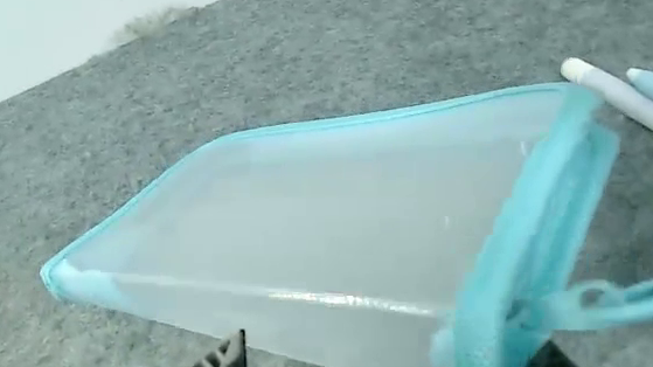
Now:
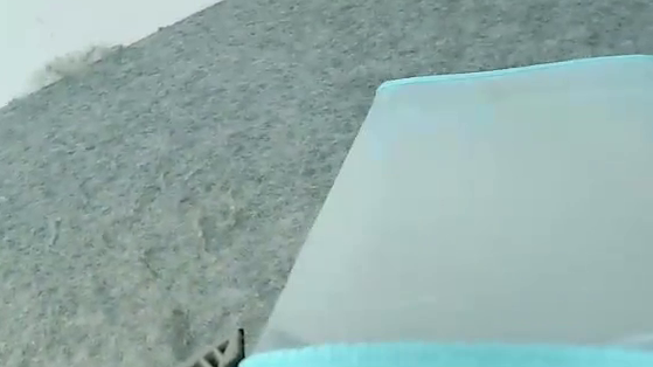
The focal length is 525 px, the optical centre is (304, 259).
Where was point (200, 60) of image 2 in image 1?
[275, 26]
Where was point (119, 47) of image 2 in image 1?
[195, 9]
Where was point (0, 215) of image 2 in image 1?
[85, 170]
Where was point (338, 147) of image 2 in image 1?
hidden
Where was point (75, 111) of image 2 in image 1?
[153, 72]
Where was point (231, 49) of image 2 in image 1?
[306, 16]
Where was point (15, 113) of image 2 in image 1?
[95, 71]
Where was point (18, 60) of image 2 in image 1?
[99, 18]
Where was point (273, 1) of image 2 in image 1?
out of view
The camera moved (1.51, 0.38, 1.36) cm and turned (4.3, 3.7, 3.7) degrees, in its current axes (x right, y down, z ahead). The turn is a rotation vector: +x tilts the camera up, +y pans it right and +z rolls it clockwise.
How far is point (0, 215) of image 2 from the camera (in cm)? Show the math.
In image 1: (85, 170)
Lens distortion: small
Corrected for the turn = (85, 170) rotated by (-4.3, -3.7, -3.7) degrees = (42, 224)
Disparity in x = 42 - 0 = 42 px
Pixels from centre = 42 - 304 = -262 px
Depth = (focal length * move right - pixels from centre * move ahead) / disparity = (525 * 1.51 - (-262) * 1.36) / 42 = (792.75 - (-356.32)) / 42 = 1149.07 / 42 = 27.4 cm
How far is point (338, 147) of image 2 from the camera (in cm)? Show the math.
In image 1: hidden, so can't triangulate
Estimated depth: about 24.3 cm
